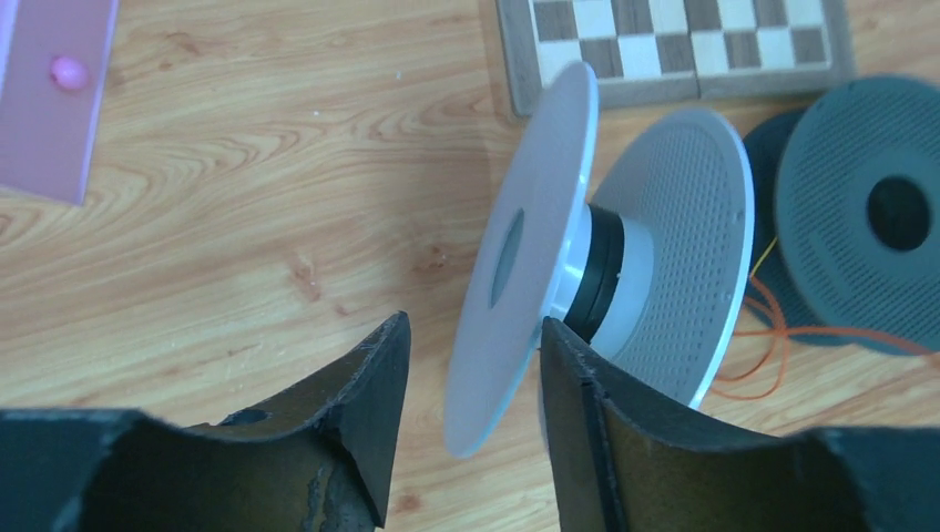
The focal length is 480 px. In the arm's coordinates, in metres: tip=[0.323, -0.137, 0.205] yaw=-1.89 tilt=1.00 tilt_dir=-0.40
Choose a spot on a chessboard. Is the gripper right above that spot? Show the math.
Chessboard: pixel (671, 50)
Going straight down, the gripper lands at: (438, 323)
Offset right in the picture ≈ 0.167 m
Offset up in the picture ≈ 0.204 m
Picture right, in the arm's axes = (cos(yaw), sin(yaw)) = (cos(-1.89), sin(-1.89)) = (-0.314, -0.949)
Picture up, in the arm's axes = (-sin(yaw), cos(yaw)) = (0.949, -0.314)
Move = offset right × picture right + offset up × picture up = 0.167 × (-0.314, -0.949) + 0.204 × (0.949, -0.314) = (0.141, -0.223) m
Goal = tip + move = (0.323, -0.137) + (0.141, -0.223) = (0.464, -0.360) m
Distance to move = √(0.141² + (-0.223)²) = 0.264 m
Lined up (within 0.02 m)? 0.264 ≥ 0.02, so no
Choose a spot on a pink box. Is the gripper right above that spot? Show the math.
Pink box: pixel (57, 32)
Going straight down, the gripper lands at: (438, 323)
Offset right in the picture ≈ -0.223 m
Offset up in the picture ≈ 0.162 m
Picture right, in the arm's axes = (cos(yaw), sin(yaw)) = (cos(-1.89), sin(-1.89)) = (-0.314, -0.949)
Picture up, in the arm's axes = (-sin(yaw), cos(yaw)) = (0.949, -0.314)
Move = offset right × picture right + offset up × picture up = -0.223 × (-0.314, -0.949) + 0.162 × (0.949, -0.314) = (0.224, 0.161) m
Goal = tip + move = (0.323, -0.137) + (0.224, 0.161) = (0.547, 0.024) m
Distance to move = √(0.224² + 0.161²) = 0.276 m
Lined up (within 0.02 m)? 0.276 ≥ 0.02, so no
